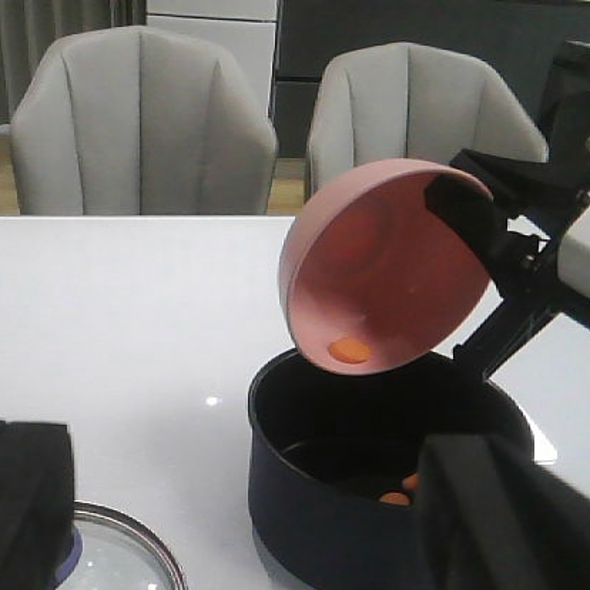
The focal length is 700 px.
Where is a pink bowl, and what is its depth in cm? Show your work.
Pixel: (376, 274)
Endpoints: (381, 371), (385, 160)
Span in the image = sqrt((385 - 381)^2 + (371 - 160)^2) = 211 px
Physical span ≈ 12.5 cm
Distance from the camera = focal length * physical span / span in the image = 700 * 12.5 / 211 = 41.5 cm
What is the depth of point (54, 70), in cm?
125.7
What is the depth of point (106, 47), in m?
1.300
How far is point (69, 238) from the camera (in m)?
0.835
